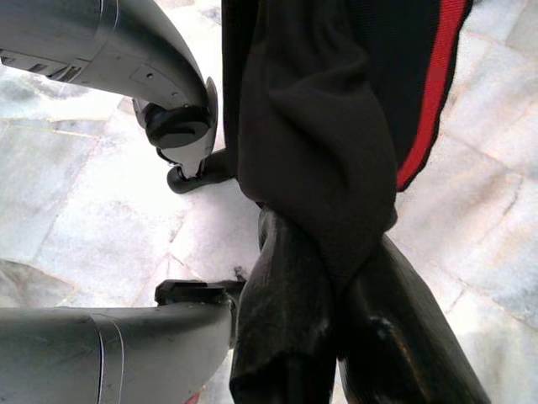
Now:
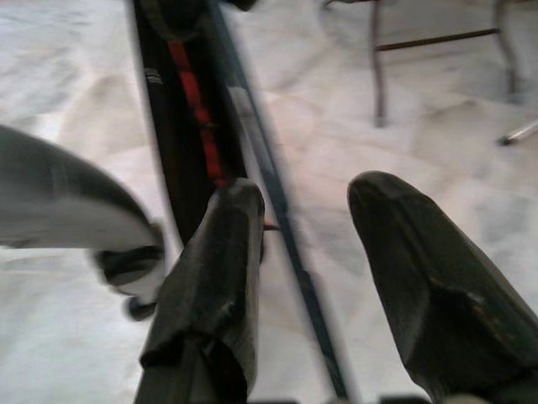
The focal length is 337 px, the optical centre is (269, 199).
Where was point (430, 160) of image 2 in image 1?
[531, 53]
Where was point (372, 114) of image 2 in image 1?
out of view
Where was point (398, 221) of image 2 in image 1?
on the gripper
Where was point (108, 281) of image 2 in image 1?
[157, 142]
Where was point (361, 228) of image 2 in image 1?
on the gripper
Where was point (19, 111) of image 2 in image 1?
out of view
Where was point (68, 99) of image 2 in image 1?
out of view
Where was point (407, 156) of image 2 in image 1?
[502, 46]
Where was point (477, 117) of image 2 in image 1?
out of view
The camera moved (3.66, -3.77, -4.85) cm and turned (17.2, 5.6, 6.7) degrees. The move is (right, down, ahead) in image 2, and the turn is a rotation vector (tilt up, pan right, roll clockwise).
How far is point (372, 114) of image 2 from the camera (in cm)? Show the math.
In image 1: out of view, so can't triangulate
Estimated depth ≈ 103.4 cm
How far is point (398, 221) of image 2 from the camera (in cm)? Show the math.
In image 1: it moves with the camera, so can't triangulate
Estimated depth ≈ 7.1 cm
